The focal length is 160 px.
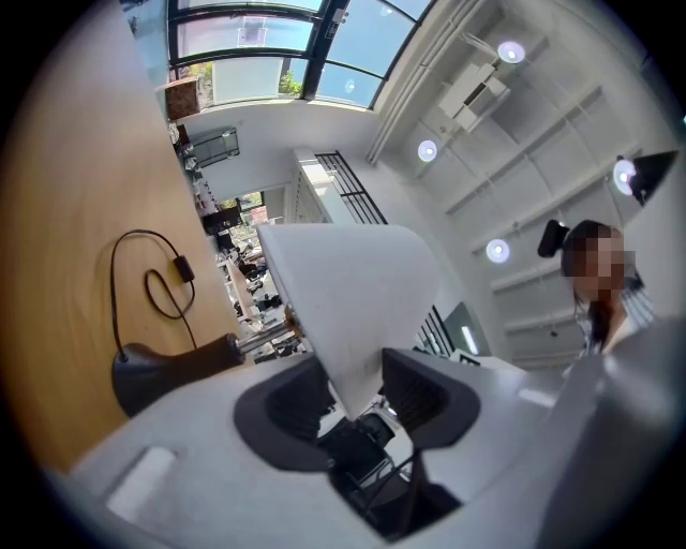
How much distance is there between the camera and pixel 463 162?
130.95 inches

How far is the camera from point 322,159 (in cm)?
358.8

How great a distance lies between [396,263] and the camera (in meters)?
0.12

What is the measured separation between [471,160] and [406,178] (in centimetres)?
191.3

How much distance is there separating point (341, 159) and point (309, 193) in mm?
1338

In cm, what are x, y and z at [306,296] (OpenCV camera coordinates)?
(-2.6, 1.4, 9.5)

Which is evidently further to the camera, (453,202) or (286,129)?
(453,202)

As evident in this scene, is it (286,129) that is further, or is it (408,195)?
(408,195)

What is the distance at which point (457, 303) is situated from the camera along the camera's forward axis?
3435 mm

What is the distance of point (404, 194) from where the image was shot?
409.9 centimetres

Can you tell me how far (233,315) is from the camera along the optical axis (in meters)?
0.53

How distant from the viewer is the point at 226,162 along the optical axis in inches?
98.48

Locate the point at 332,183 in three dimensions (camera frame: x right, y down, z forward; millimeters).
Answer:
(-351, -1896, 3171)

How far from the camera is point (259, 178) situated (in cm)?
339.3

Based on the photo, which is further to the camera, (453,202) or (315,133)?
(453,202)

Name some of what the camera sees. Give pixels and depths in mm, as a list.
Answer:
- shade wall (348, 291): 100 mm

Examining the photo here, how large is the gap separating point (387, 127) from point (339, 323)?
516.7cm

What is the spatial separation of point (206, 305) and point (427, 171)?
5858 millimetres
